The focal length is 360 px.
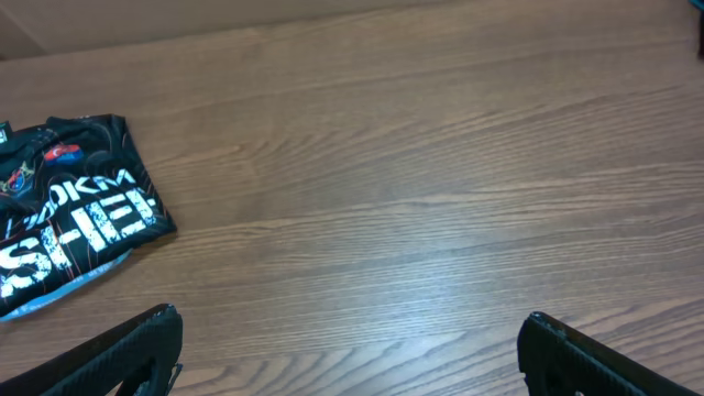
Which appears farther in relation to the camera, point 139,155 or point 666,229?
point 139,155

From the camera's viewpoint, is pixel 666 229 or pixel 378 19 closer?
pixel 666 229

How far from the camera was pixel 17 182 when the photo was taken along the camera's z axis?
1.310 ft

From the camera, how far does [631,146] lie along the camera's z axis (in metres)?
0.466

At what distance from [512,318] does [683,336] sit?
0.169 meters

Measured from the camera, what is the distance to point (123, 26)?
0.595 m

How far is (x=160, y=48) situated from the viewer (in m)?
0.600

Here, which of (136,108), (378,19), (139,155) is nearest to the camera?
(139,155)

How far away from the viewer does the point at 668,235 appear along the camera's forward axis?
0.408 meters

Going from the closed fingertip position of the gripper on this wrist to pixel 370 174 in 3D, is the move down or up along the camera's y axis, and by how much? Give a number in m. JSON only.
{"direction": "up", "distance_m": 0.066}

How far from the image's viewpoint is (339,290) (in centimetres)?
39.8

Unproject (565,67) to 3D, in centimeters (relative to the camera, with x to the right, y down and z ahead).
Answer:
(32.2, -19.9, 53.7)

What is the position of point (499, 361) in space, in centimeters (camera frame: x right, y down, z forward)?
(14.7, 16.3, 35.7)

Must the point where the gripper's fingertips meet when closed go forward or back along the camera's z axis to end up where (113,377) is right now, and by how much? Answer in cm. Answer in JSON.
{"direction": "back", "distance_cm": 2.6}

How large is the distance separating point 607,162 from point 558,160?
0.205ft

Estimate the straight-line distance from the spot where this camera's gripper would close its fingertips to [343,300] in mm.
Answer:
308

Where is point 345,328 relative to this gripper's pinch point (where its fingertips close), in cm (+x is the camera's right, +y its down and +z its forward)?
(-0.7, 10.4, 28.4)

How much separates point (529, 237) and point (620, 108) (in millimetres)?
253

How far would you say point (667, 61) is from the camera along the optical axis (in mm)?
532

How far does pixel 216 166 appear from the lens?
483 mm

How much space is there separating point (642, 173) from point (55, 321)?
722mm

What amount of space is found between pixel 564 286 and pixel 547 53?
36.9cm

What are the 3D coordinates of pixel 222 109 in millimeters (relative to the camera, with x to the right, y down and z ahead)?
(-194, -133, 530)

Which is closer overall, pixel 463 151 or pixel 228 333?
pixel 228 333

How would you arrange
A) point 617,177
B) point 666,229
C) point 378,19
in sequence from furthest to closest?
point 378,19, point 617,177, point 666,229

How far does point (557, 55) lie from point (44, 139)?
2.342ft

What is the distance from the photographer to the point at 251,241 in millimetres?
430
